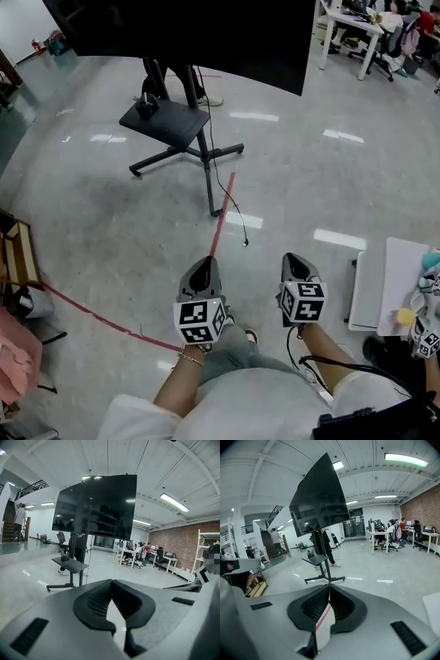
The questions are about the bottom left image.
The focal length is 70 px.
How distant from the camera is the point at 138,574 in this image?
2.216 m

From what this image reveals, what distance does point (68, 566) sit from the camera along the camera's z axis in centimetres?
67.2

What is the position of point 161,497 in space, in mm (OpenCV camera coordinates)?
(1432, -1465, 1304)

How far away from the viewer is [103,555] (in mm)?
4080

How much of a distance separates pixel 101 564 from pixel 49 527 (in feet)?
12.262

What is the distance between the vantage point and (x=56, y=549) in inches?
107.53

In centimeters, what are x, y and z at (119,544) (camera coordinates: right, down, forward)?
(47.0, -28.3, 312.4)

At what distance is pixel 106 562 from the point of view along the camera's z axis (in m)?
2.947

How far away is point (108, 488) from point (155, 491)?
2.174 m

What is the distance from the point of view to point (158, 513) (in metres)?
2.754

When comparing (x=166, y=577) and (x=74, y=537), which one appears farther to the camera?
(x=166, y=577)

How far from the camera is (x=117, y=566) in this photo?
275.9cm

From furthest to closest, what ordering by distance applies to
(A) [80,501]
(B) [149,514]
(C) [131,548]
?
1. (B) [149,514]
2. (C) [131,548]
3. (A) [80,501]

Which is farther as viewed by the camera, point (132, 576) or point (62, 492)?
point (132, 576)

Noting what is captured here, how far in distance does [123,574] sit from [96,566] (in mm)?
979

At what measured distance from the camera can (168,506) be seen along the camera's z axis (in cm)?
192.0

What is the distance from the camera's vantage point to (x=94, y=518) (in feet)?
2.073

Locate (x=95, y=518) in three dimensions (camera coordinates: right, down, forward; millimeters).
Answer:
(-146, -319, 627)

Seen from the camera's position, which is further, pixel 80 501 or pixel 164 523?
pixel 164 523

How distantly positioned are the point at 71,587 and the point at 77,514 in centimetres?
113.9

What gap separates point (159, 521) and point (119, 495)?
4.566 meters

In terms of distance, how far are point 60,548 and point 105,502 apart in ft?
11.279

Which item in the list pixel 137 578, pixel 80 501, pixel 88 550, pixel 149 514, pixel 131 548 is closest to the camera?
pixel 80 501
